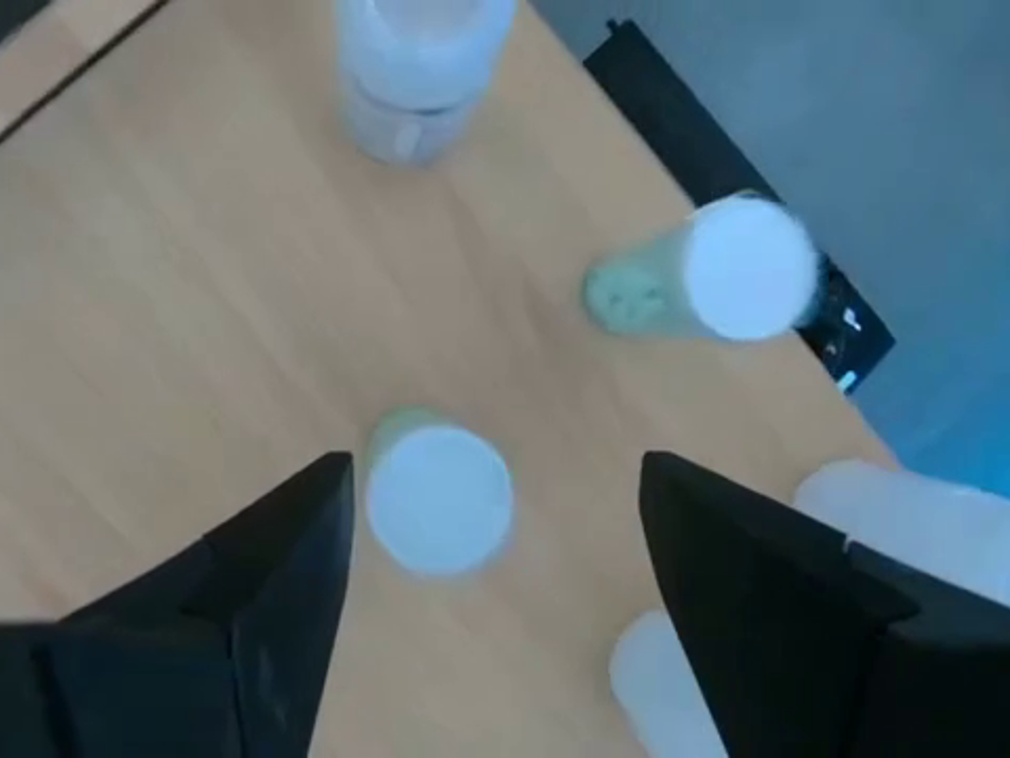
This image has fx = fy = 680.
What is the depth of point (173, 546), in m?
0.175
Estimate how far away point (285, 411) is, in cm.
17.7
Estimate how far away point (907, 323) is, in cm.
125.2
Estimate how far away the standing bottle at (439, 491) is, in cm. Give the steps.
Actual size: about 2.5 cm
Edges: (367, 491), (512, 491)
Apparent size = 512 - 367 = 145 px
Depth = focal length * actual size / apparent size = 680 * 2.5 / 145 = 11.7 cm
